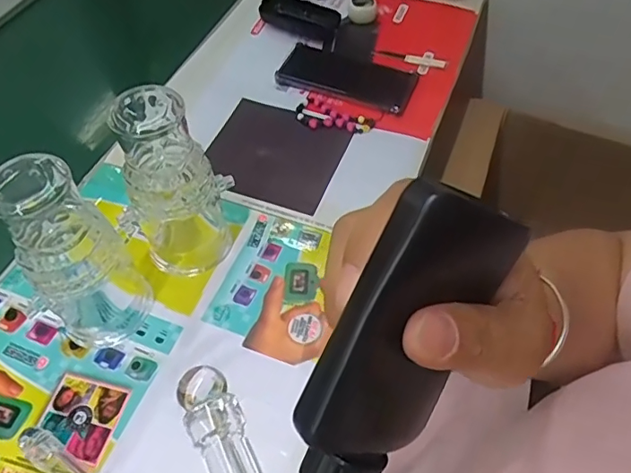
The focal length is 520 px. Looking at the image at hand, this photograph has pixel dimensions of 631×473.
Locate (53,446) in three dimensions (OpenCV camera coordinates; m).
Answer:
(-0.196, 0.157, 0.389)

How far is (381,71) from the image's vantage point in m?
0.66

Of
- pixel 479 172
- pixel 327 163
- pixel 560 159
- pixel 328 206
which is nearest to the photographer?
pixel 327 163

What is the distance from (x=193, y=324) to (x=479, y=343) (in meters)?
0.34

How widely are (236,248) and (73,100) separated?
0.70m

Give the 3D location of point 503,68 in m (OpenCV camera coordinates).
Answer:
(0.325, -0.291, 0.904)

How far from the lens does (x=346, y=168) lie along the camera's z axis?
644mm

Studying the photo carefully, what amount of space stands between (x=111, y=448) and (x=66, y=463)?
3.3 centimetres

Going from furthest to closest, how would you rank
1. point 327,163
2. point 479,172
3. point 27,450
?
1. point 479,172
2. point 327,163
3. point 27,450

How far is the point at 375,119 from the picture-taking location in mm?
613

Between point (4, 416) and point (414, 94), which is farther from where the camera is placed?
point (414, 94)

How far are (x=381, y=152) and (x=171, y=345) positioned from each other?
32.6 centimetres

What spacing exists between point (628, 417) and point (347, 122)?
42.8 centimetres

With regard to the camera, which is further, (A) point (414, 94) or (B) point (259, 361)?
(A) point (414, 94)

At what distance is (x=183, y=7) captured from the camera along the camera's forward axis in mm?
927

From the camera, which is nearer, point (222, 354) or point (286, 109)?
point (222, 354)

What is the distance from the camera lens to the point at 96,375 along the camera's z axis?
0.44 metres

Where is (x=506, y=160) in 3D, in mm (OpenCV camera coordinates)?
(314, -124, 857)

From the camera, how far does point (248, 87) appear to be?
0.65m

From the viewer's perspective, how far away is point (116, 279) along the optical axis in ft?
1.53

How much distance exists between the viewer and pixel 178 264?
1.615 feet

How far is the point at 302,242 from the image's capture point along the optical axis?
51.7cm

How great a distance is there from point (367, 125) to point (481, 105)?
10.79 inches
